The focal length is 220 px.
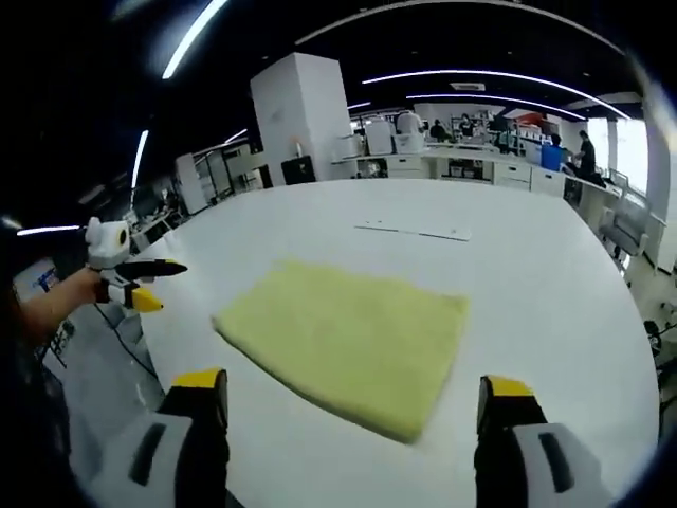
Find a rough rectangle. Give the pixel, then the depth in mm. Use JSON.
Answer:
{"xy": [350, 340], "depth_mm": 276}

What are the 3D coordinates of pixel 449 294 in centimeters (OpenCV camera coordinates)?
(15.1, 3.5, 31.3)

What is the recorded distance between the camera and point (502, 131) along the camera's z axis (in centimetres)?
353.5

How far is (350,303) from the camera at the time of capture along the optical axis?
33.3cm

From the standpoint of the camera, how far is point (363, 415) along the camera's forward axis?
190 millimetres

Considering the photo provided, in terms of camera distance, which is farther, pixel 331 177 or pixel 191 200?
pixel 191 200

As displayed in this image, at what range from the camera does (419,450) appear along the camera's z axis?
0.483ft

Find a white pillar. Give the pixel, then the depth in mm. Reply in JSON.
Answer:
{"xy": [308, 116], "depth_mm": 2227}

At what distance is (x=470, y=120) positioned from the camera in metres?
3.936

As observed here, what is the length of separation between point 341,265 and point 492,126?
586.5 centimetres

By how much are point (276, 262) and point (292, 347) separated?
25.8 cm

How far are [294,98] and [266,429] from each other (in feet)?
10.127

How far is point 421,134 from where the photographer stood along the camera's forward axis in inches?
80.75

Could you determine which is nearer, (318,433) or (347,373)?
(318,433)

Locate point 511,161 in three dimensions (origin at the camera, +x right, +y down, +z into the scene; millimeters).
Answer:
(1624, -1104, 1593)

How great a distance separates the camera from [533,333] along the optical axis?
215mm

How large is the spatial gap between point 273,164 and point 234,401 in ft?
10.706

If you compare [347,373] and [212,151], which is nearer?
[347,373]

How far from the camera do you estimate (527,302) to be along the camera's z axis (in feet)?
0.858
